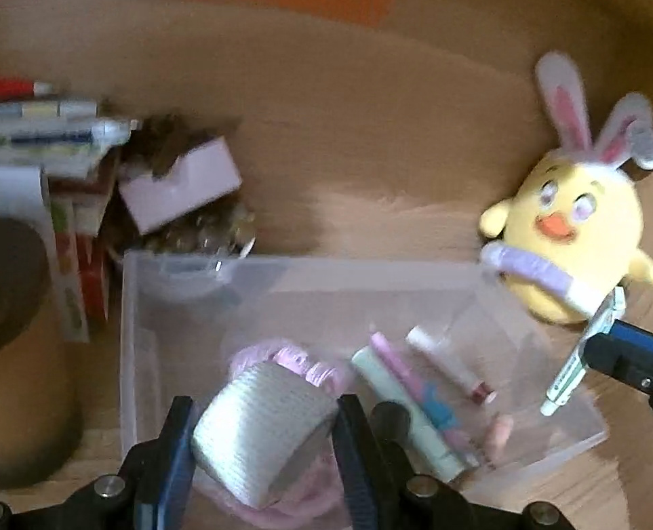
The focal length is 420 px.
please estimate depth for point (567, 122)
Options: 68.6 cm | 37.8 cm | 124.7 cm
37.8 cm
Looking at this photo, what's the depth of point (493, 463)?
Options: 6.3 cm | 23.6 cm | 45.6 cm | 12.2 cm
23.6 cm
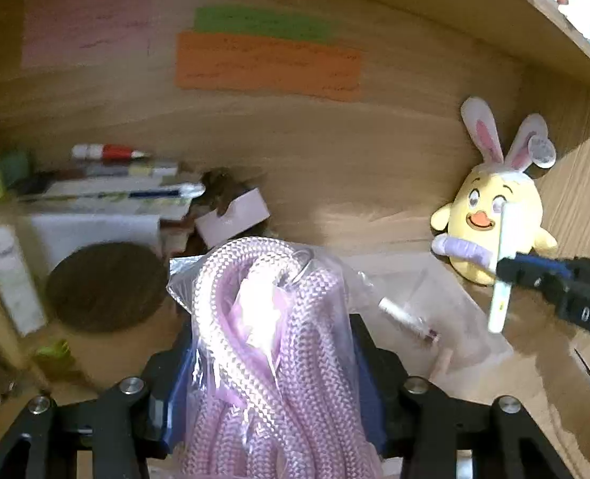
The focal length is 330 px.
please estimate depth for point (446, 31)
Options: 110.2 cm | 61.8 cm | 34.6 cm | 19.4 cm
34.6 cm
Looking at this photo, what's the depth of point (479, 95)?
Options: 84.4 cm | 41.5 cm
41.5 cm
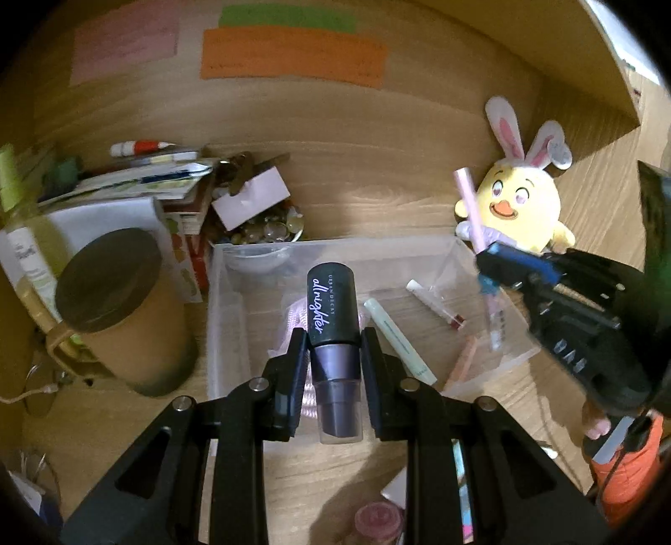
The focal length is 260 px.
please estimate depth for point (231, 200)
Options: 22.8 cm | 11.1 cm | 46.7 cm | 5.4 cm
22.8 cm
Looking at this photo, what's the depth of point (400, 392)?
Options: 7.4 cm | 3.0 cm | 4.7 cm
7.4 cm
